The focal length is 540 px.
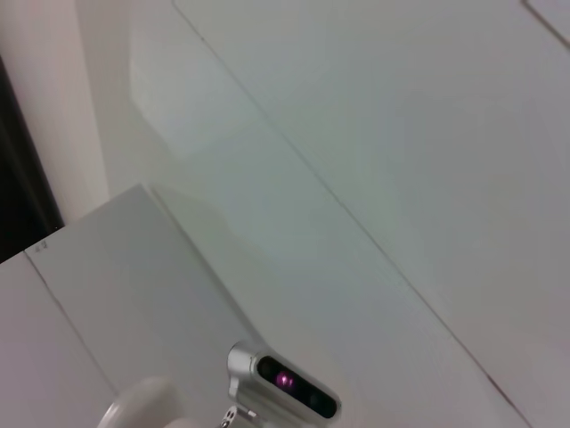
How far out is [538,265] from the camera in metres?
0.480

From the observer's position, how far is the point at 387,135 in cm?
53.7

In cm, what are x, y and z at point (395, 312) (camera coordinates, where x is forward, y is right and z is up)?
(68.5, 13.3, -12.2)

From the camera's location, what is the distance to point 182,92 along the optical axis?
2.728 ft

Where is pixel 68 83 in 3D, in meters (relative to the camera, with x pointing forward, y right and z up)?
(1.287, -0.526, 0.314)

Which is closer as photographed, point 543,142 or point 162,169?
point 543,142

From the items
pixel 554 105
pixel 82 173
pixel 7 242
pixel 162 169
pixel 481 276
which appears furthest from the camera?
pixel 7 242

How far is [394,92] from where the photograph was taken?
50.4 centimetres

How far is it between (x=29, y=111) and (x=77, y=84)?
2.216 feet

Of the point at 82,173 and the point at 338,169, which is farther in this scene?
the point at 82,173

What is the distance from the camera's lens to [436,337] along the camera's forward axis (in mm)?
649

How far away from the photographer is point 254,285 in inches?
39.72

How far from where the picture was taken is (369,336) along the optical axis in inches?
30.51

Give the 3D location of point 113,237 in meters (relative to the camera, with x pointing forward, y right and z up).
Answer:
(1.214, -0.397, -0.048)

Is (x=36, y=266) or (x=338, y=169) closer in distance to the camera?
(x=338, y=169)

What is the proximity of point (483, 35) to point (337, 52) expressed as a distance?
0.519ft

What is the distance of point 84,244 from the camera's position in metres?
1.208

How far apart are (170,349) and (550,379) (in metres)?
0.816

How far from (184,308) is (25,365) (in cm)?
34.4

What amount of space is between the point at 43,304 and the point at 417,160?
0.954m

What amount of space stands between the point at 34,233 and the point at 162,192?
1.534 metres

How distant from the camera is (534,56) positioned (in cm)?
39.4

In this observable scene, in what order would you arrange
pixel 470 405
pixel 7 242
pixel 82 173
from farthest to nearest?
1. pixel 7 242
2. pixel 82 173
3. pixel 470 405
